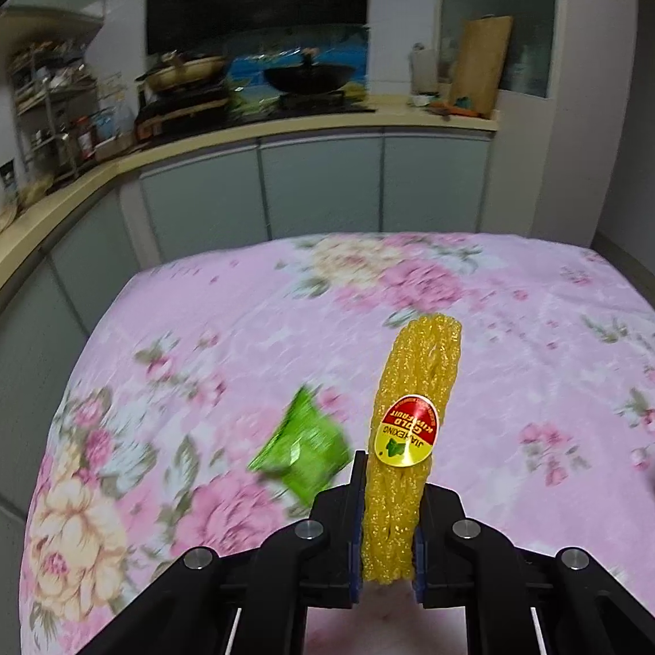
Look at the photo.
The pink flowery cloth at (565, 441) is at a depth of 22.4 cm.
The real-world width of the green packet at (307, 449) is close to 4.3 cm.
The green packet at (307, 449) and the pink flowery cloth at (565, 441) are 17.5 cm apart.
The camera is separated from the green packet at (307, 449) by 19.1 cm.
